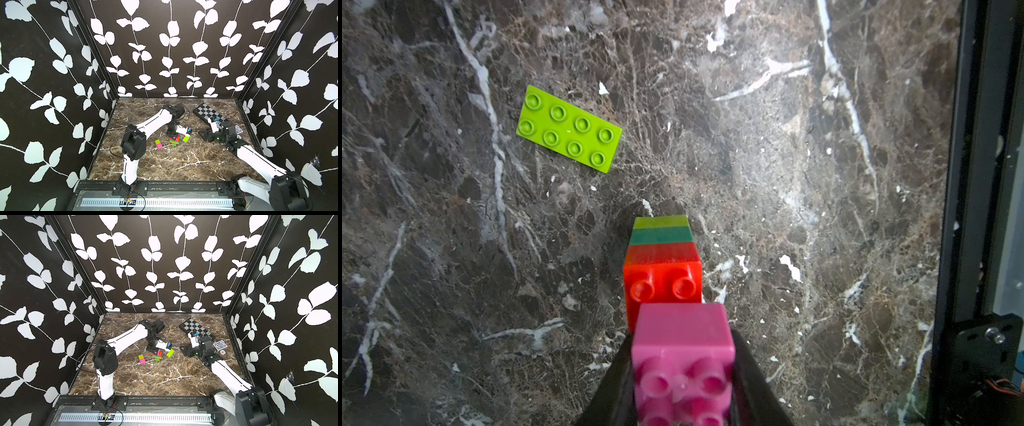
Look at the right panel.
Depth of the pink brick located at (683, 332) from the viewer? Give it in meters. 0.077 meters from the camera.
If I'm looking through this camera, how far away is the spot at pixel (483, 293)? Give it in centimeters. Maybe 19.8 centimeters.
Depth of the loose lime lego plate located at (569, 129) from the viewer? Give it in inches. Around 6.3 inches.
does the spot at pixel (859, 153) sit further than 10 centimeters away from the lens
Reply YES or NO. YES
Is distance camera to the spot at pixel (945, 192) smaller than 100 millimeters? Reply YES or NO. NO
